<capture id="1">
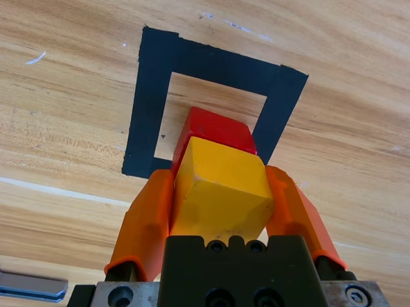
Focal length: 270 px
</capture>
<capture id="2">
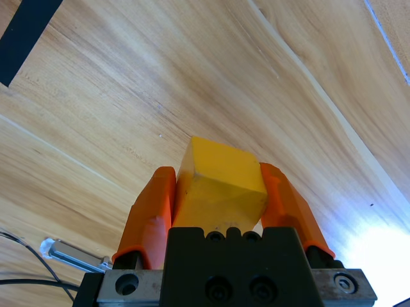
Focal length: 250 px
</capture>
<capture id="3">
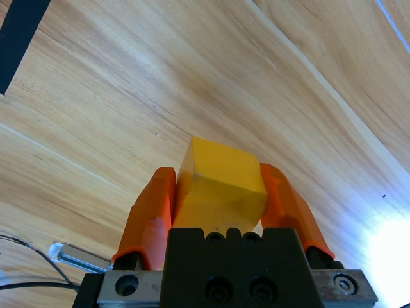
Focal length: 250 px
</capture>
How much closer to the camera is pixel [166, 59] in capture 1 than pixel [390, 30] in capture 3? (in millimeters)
51 millimeters
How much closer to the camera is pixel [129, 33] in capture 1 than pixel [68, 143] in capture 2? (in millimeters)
87 millimeters
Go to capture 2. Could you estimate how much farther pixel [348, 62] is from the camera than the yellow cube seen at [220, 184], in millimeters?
roughly 115 millimeters
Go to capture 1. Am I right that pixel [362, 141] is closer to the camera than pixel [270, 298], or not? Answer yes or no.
no
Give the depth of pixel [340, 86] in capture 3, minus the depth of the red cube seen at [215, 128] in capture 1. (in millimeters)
78 millimeters
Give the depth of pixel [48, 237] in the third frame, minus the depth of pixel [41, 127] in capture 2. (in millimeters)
70 millimeters
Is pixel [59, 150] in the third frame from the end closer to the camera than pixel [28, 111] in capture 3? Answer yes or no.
yes
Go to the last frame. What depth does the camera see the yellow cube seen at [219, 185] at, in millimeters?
roughly 115 millimeters
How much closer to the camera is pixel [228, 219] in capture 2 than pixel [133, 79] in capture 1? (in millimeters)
44 millimeters
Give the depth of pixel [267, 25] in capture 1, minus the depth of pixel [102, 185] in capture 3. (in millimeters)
-116 millimeters
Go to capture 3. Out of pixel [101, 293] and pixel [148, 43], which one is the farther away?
pixel [148, 43]
